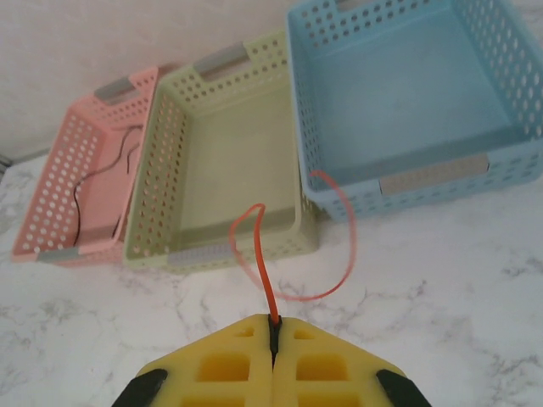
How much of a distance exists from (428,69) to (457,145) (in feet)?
0.371

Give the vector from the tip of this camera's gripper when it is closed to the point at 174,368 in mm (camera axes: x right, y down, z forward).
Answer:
(-19, -4, -29)

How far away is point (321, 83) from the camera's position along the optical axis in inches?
17.97

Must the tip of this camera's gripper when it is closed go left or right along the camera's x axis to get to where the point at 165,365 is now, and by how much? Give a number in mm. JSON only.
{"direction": "left", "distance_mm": 21}

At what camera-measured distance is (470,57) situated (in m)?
0.381

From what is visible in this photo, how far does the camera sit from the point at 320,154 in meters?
0.391

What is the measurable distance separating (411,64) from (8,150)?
86.8 centimetres

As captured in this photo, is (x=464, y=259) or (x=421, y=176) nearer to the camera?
(x=421, y=176)

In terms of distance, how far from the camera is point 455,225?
1.037ft

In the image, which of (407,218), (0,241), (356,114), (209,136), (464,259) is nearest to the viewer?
(464,259)

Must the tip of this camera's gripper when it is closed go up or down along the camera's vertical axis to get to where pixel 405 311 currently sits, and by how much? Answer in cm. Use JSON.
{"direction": "down", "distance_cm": 6.1}

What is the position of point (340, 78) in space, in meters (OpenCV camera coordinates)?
(0.093, -0.172, 0.448)

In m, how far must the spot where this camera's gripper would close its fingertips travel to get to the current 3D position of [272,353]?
0.024

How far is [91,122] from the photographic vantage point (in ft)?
1.994

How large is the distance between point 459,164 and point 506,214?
95mm

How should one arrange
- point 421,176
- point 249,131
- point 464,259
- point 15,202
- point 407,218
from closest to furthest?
point 421,176 < point 464,259 < point 407,218 < point 249,131 < point 15,202

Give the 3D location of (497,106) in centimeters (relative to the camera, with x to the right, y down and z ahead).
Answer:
(23.5, -10.4, 34.5)

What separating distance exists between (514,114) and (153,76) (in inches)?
18.64

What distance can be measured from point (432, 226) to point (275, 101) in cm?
27.9

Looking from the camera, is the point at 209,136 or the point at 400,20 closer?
the point at 400,20

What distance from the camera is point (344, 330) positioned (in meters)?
0.318

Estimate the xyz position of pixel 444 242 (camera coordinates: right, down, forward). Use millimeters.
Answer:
(163, 34, 314)

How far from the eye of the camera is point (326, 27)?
1.446ft

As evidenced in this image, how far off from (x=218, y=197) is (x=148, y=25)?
0.901 ft

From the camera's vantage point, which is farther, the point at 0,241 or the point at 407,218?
the point at 0,241

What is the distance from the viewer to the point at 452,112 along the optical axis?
363 mm

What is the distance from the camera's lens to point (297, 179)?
312 mm
